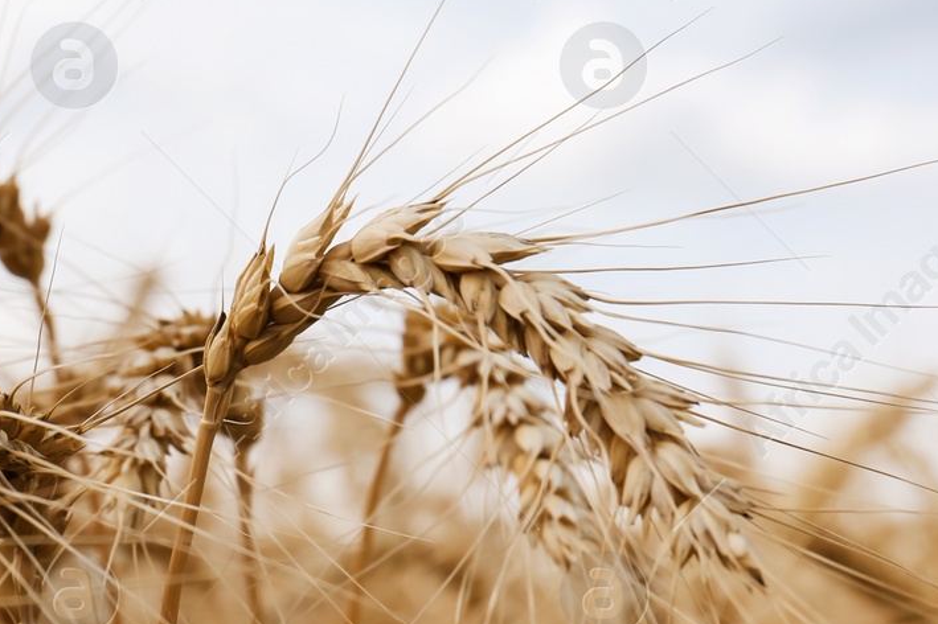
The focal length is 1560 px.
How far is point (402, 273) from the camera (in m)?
0.229
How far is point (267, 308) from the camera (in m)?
0.235
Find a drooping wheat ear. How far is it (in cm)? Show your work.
Pixel: (520, 327)
Opposite edges: (297, 238), (745, 504)
Size in the image = √((745 − 297)² + (504 − 238)²) = 521 px
True size ≈ 7.6 cm
Distance from the camera = focal length × true size / size in the image = 1560 × 7.6 / 521 = 22.8 cm
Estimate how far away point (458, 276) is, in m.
0.230
